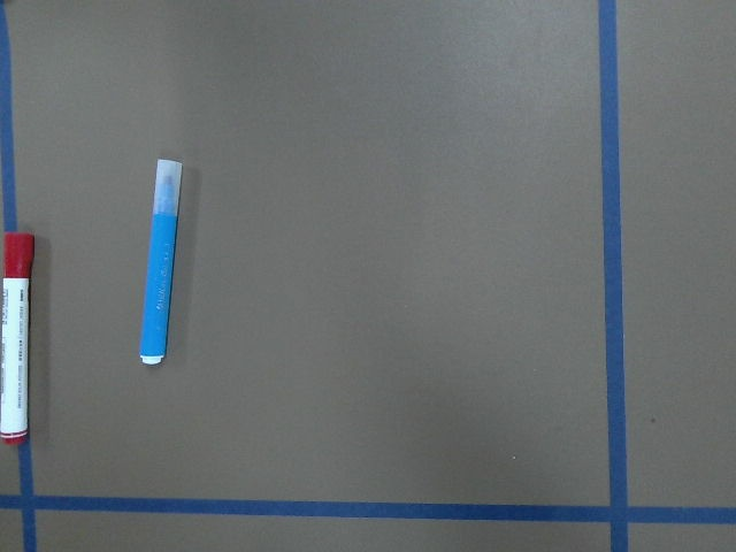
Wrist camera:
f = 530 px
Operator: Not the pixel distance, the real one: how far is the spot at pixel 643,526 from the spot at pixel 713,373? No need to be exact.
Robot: 10 centimeters
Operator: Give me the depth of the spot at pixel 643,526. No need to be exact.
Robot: 32 centimeters
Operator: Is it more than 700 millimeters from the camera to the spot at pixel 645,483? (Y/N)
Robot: N
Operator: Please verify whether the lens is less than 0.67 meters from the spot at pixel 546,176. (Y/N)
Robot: Y
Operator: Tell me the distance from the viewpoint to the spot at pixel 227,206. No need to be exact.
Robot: 35 centimeters
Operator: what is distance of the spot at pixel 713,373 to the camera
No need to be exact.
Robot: 31 centimeters
